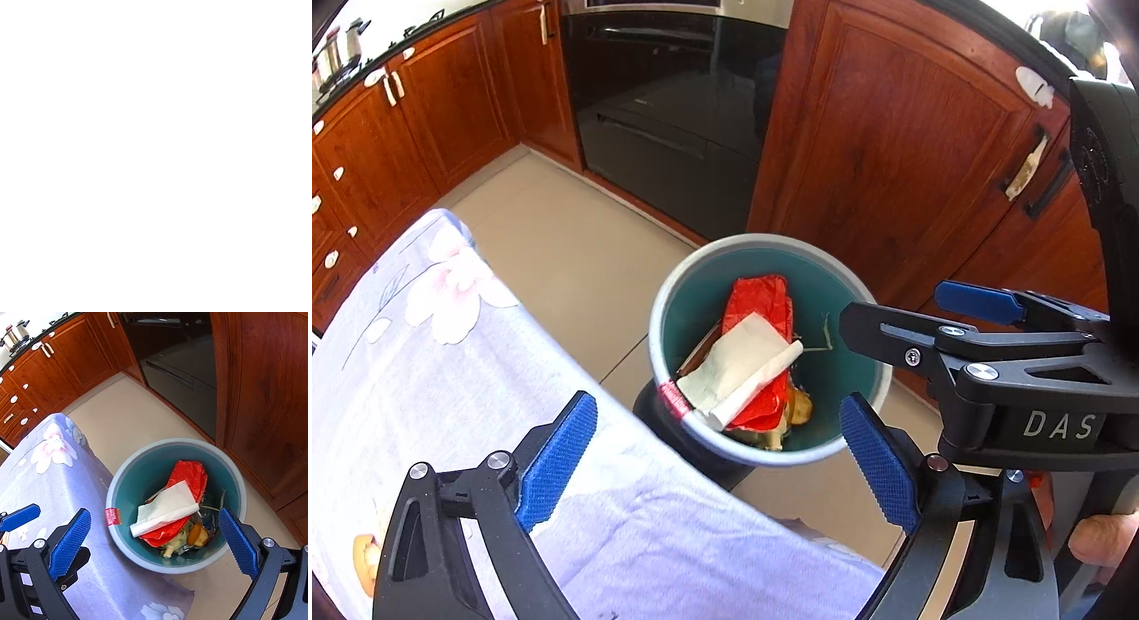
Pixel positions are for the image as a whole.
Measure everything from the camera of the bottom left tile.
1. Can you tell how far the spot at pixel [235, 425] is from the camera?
44.9 centimetres
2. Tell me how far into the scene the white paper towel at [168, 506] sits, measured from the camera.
32.1 centimetres
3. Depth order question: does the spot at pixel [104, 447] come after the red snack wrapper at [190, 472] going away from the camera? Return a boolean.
True
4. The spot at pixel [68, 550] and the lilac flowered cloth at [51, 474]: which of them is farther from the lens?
The lilac flowered cloth at [51, 474]
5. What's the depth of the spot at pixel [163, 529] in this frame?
28.0 centimetres
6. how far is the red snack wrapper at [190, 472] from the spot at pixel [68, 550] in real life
28.3 centimetres
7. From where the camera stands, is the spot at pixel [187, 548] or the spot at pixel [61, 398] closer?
The spot at pixel [187, 548]
